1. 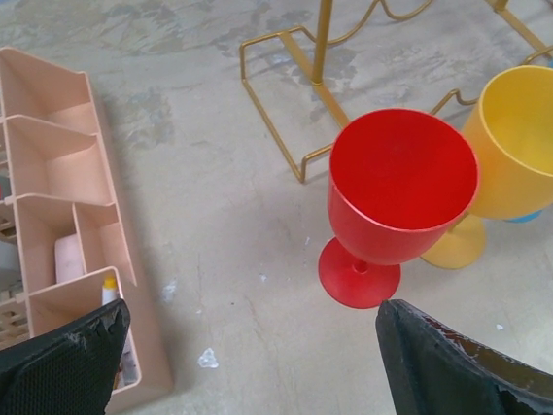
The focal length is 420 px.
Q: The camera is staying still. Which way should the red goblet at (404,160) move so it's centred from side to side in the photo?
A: left
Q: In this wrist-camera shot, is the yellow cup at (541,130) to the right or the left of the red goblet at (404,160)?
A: right
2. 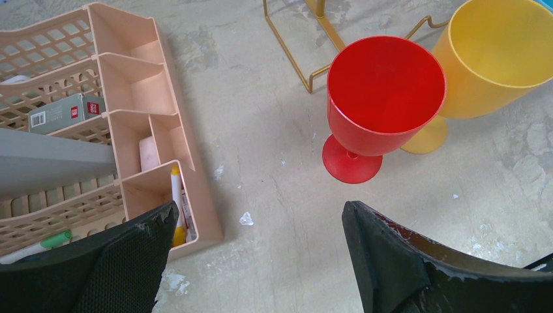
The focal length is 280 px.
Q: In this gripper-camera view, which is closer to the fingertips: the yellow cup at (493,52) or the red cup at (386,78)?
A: red cup
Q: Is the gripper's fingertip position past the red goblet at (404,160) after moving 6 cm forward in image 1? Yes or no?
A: no
